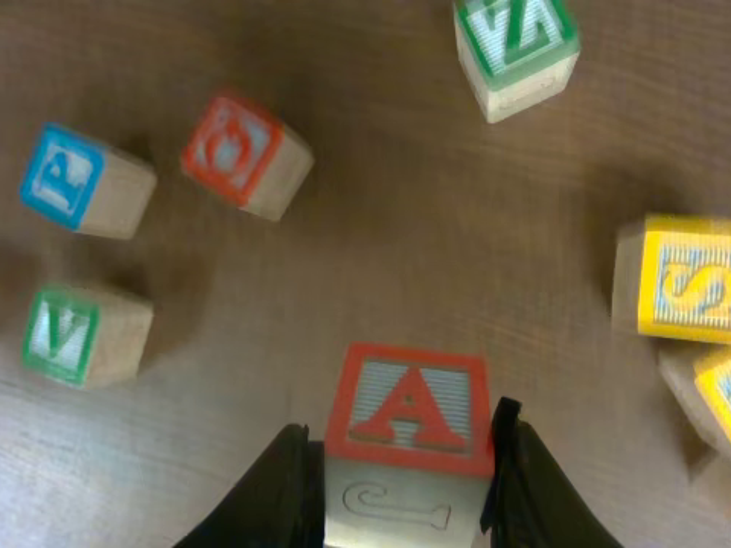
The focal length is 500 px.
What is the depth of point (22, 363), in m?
0.22
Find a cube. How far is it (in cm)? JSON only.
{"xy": [89, 184], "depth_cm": 18.5}
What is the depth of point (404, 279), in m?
0.20
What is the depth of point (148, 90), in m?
0.22
